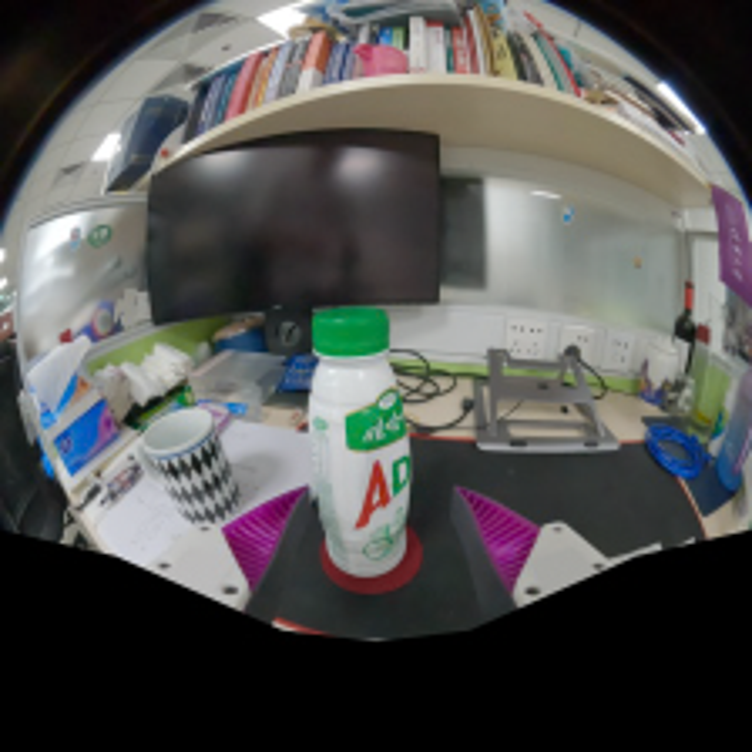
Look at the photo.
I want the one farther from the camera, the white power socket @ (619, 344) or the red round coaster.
the white power socket
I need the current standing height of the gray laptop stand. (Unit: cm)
7.0 cm
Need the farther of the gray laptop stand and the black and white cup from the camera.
the gray laptop stand
